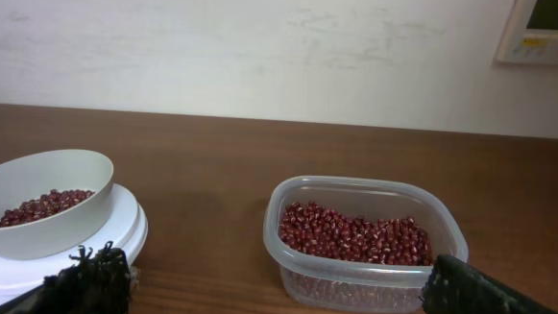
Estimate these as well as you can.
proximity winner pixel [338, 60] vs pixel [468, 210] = Pixel [468, 210].
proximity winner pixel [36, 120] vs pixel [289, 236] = Pixel [289, 236].
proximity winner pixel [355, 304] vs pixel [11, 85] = Pixel [355, 304].
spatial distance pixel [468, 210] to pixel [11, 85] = 86 cm.
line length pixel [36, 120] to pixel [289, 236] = 58 cm.
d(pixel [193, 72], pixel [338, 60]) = 27 cm.
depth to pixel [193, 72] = 60 cm.
